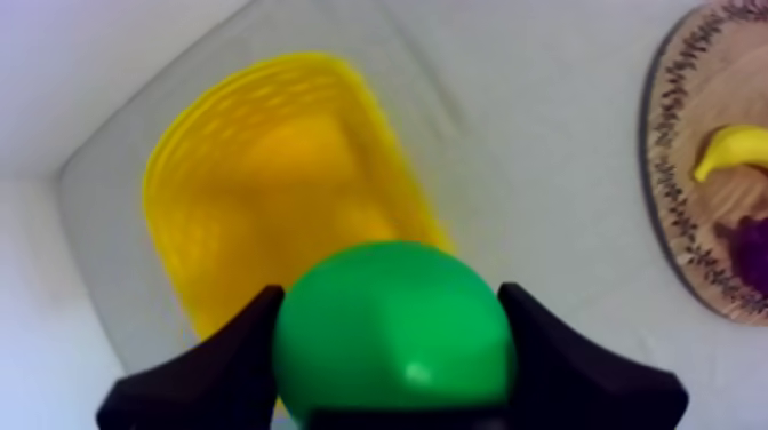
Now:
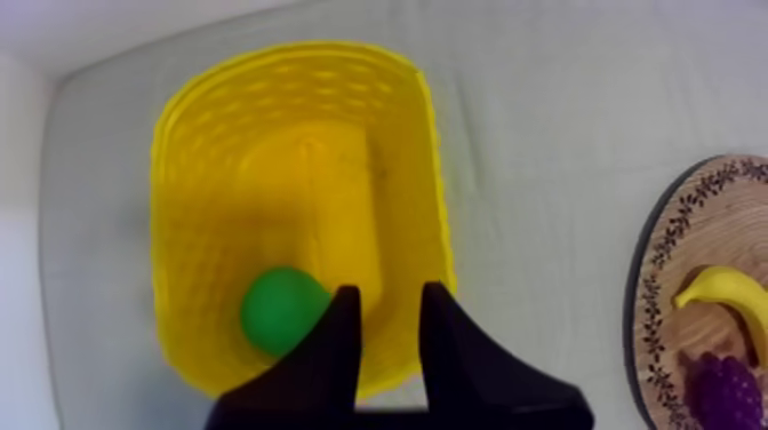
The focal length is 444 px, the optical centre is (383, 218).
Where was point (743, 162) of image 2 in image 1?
[724, 8]
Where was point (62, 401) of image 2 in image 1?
out of view
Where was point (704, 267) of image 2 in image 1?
[715, 130]
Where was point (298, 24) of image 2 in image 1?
[235, 35]
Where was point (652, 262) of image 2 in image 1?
[657, 144]
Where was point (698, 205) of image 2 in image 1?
[690, 68]
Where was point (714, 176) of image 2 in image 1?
[697, 33]
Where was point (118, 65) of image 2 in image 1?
[97, 140]
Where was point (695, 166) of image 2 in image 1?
[672, 30]
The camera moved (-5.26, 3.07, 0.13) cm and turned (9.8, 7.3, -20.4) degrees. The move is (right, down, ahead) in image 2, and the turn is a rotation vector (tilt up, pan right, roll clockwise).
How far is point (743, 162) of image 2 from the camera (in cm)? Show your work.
Same point in image 1: (724, 8)
Lens distortion: too large to triangulate
Estimated depth ~ 34.9 cm
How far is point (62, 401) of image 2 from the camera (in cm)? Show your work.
Same point in image 1: out of view, so can't triangulate
Estimated depth ~ 36.8 cm
